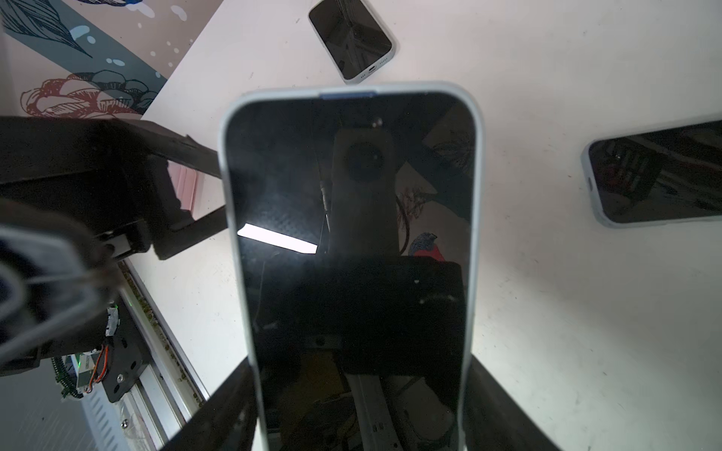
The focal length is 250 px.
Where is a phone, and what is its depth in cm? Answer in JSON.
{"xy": [354, 36], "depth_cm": 33.5}
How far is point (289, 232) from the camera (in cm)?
7.7
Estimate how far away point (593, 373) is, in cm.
19.4
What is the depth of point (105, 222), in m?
0.130
